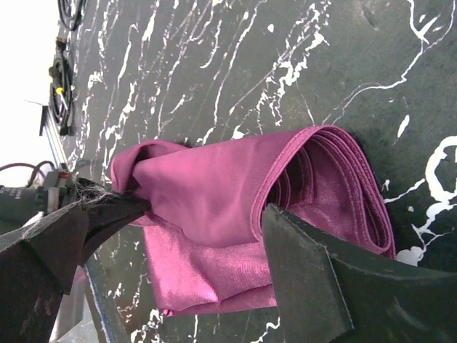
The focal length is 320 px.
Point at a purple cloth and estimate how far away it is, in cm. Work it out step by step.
Location: (210, 184)
Opposite edges: (243, 138), (265, 305)
Span in the image = √((265 − 243)² + (305 − 138)²) = 168 px
True span ≈ 11.3 cm
Depth = focal length × true span ÷ span in the image = 320 × 11.3 ÷ 168 = 21.5 cm
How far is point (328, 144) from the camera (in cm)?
15.7
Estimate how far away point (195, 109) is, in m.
0.271
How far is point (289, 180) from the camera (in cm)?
17.9
